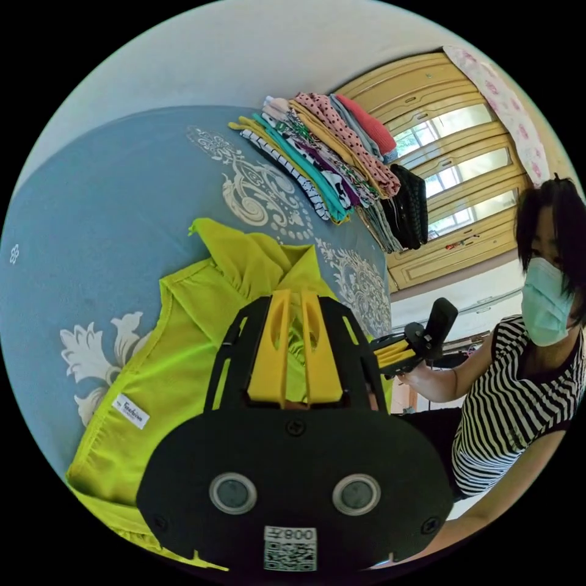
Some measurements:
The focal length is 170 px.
**Tell me the distance from the viewpoint to the spot at (207, 235). Roughly is fine. Don't use digits.**
Seventeen centimetres.

**Where in the image can you see a lime green shirt?**
(201, 341)

